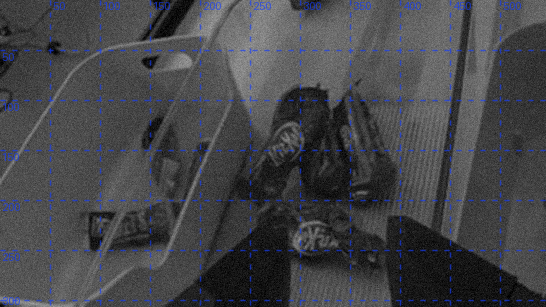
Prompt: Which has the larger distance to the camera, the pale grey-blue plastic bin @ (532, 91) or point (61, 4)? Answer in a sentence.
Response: Seen from the camera, of the pale grey-blue plastic bin @ (532, 91) and point (61, 4) the further one is point (61, 4).

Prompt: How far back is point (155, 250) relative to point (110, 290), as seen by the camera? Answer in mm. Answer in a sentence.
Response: How much farther point (155, 250) is than point (110, 290) from the camera: 97 millimeters.

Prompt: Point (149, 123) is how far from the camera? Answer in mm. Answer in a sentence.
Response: Seen from the camera, point (149, 123) lies at a depth of 453 millimeters.

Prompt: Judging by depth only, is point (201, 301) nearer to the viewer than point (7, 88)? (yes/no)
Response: yes

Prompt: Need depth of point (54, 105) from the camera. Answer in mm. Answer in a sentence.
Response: In camera coordinates, point (54, 105) has a depth of 398 millimeters.

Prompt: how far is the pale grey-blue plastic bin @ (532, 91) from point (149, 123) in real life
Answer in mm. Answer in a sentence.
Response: The direct distance between point (149, 123) and the pale grey-blue plastic bin @ (532, 91) works out to 300 millimeters.

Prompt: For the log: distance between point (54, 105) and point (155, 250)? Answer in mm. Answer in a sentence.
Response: The real-world distance between point (54, 105) and point (155, 250) is approximately 136 millimeters.

